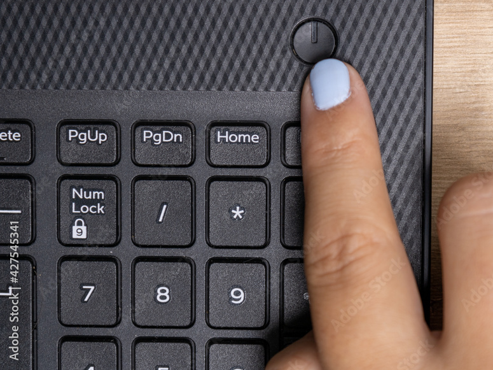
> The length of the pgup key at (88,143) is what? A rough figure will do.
Somewhere around 14 millimetres.
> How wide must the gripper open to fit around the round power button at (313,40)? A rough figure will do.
Maybe 11 millimetres.
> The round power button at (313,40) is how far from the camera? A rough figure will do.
It's 179 millimetres away.
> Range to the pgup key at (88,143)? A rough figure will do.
Maybe 179 millimetres.
